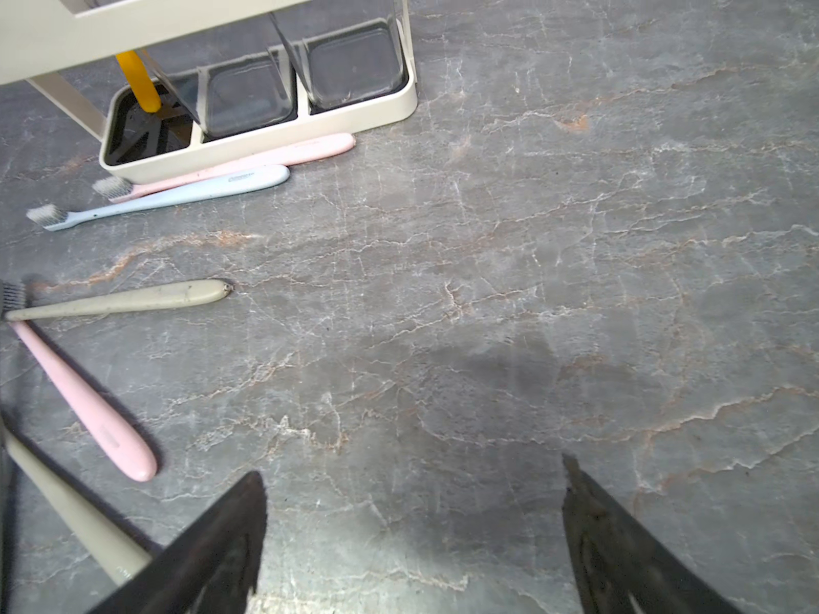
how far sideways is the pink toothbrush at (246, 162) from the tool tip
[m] 0.119 meters left
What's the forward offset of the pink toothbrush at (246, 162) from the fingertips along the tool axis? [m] 0.194 meters
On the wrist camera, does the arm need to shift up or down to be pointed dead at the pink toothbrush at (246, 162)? Up
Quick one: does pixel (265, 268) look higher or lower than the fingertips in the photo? Higher
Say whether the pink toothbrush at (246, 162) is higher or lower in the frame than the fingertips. Higher
